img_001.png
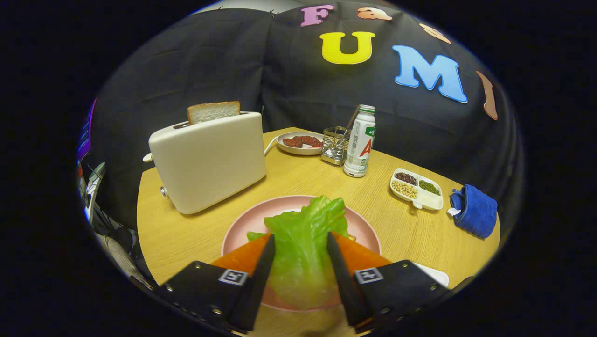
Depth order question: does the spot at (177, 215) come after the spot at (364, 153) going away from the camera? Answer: No
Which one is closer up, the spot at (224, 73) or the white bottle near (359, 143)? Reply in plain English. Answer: The white bottle near (359, 143), I think.
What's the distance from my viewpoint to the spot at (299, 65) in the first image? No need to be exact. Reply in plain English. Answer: Close to 714 mm.
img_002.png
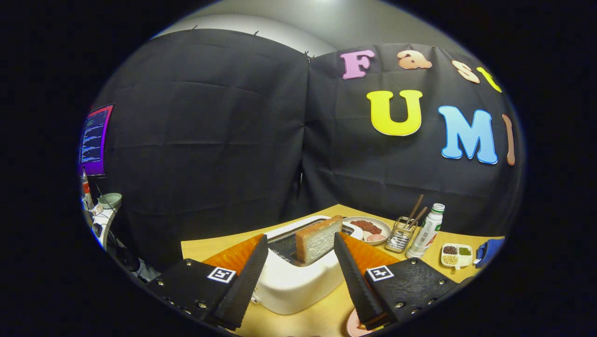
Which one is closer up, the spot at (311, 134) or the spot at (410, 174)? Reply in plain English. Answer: Should be the spot at (410, 174).
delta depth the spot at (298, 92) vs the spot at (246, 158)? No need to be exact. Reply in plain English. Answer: 189 mm behind.
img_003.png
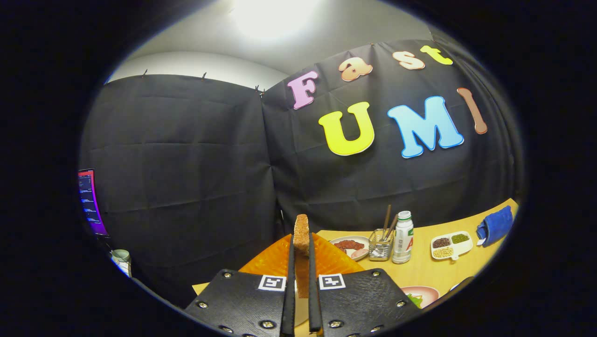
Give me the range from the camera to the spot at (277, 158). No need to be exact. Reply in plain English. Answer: It's about 1193 mm away.
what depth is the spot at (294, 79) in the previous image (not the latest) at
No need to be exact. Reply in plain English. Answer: Depth: 965 mm.
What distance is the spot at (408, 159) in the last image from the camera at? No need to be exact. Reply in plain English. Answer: Its depth is about 616 mm.
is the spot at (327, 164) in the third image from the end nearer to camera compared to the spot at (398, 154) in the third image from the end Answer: Yes
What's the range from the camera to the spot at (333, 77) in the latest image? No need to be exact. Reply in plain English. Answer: It's 857 mm away.
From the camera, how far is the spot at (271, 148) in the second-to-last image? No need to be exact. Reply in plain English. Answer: That's 944 mm.
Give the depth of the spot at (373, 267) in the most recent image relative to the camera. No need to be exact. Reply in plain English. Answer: 372 mm from the camera.
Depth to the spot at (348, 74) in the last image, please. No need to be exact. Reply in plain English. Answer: Close to 781 mm.
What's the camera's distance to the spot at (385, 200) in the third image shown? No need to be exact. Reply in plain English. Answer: Depth: 698 mm.
